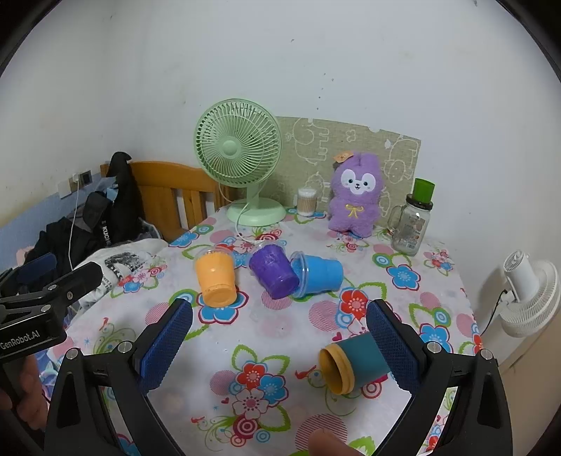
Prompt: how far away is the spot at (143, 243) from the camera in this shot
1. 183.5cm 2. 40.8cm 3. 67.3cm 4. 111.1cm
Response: 3

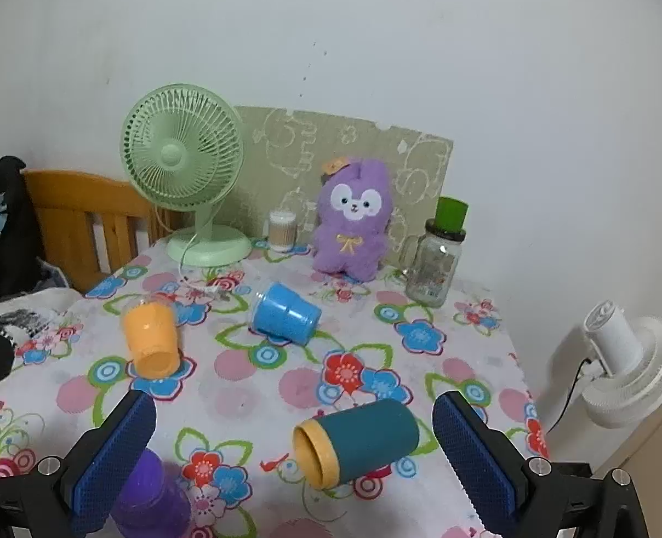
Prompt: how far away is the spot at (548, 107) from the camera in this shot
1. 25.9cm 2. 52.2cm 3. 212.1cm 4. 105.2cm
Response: 2

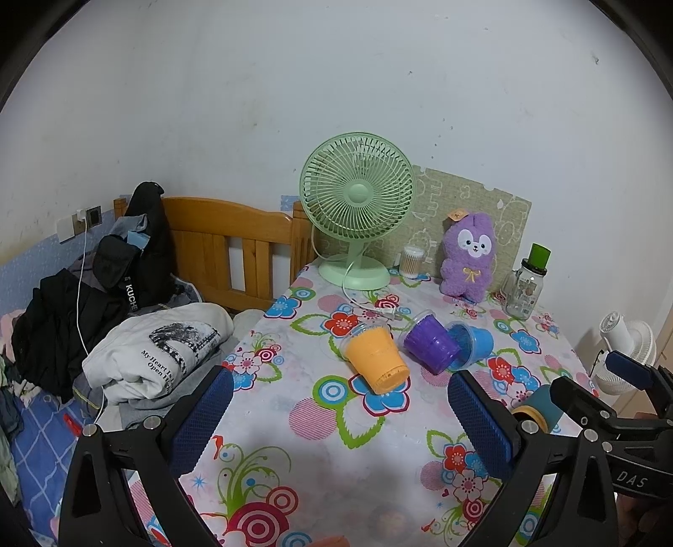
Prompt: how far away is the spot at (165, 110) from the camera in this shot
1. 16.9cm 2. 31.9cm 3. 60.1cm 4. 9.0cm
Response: 3

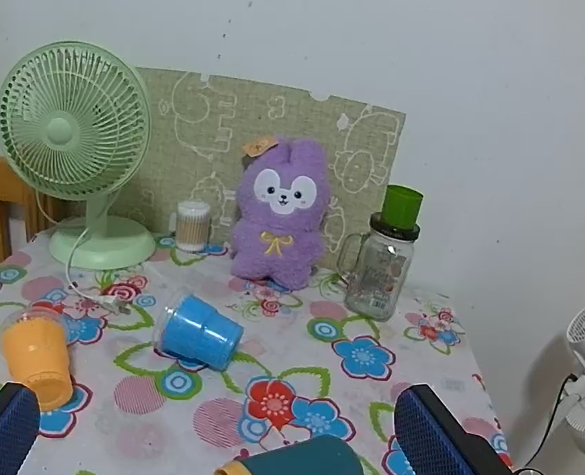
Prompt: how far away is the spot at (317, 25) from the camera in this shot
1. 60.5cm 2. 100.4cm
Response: 1

